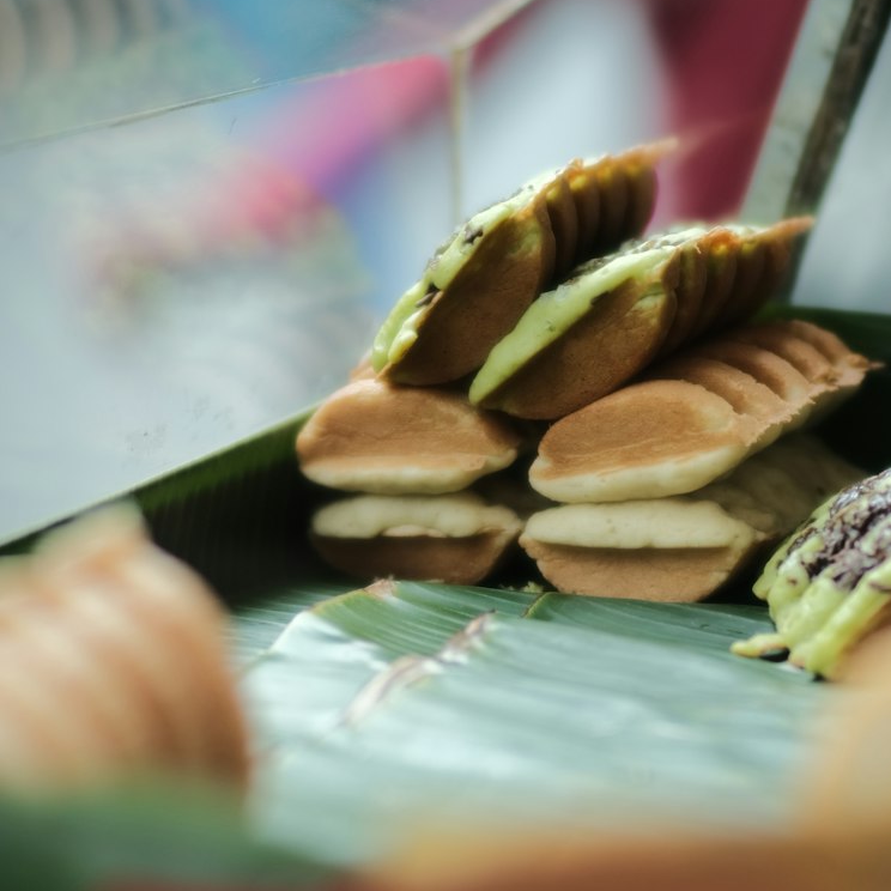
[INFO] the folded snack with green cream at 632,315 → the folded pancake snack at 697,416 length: 2.9cm
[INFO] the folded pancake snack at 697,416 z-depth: 54.0cm
